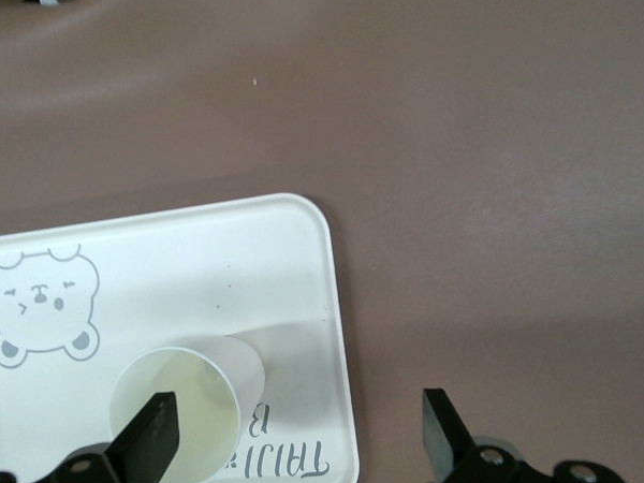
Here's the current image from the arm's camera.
* **further back: the spot at (261, 392) or the spot at (22, 147):** spot at (22, 147)
* **the spot at (357, 455)–the spot at (320, 356) distance (inches):** 2.9
* **estimated depth of the spot at (357, 455) (inches):** 11.2
* **d(the spot at (22, 147), the spot at (637, 62)) (inches):** 18.0
* **distance camera to the spot at (637, 62) (inches):** 10.7
